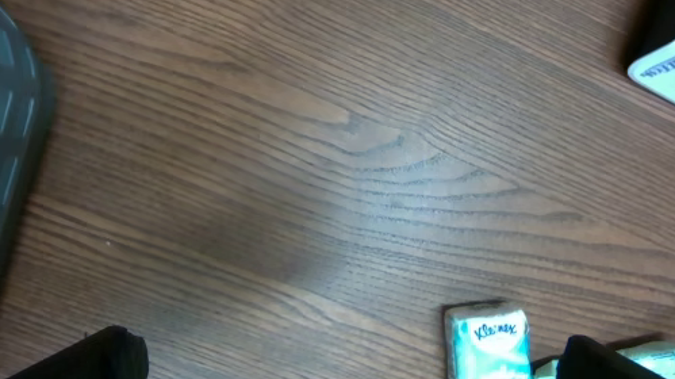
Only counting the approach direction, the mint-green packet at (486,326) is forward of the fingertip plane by 15.0 centimeters.
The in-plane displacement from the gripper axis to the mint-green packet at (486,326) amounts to 9.0 centimeters right and 12.7 centimeters down.
